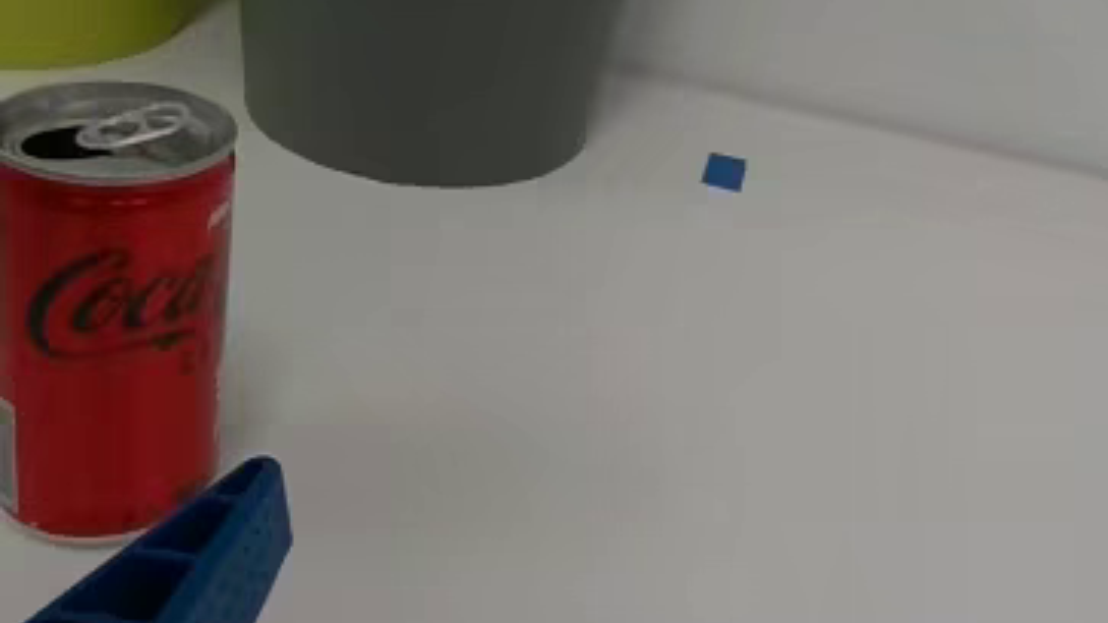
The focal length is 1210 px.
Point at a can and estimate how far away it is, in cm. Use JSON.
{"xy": [114, 236], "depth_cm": 25.6}
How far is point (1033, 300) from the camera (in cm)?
52.6
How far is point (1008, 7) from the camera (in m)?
0.655
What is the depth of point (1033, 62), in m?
0.667
